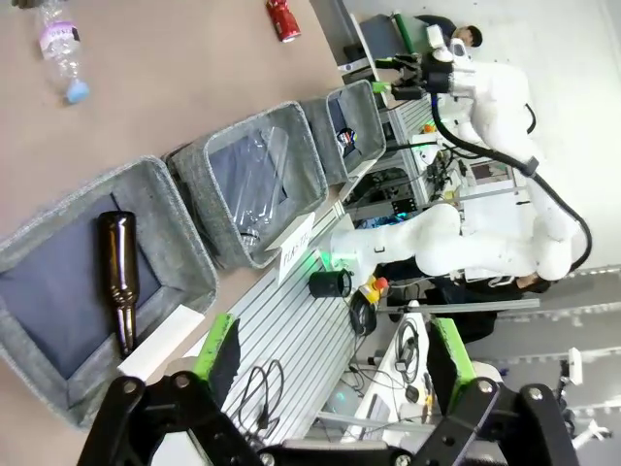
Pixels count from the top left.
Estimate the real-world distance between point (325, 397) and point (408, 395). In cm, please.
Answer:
approx. 38.1 cm
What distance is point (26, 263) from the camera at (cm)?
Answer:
approx. 33.4 cm
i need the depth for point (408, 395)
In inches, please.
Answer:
approx. 47.3 in
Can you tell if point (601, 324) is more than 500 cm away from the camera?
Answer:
no
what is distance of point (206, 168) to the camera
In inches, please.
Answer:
approx. 18.6 in
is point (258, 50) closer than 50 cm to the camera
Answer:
no
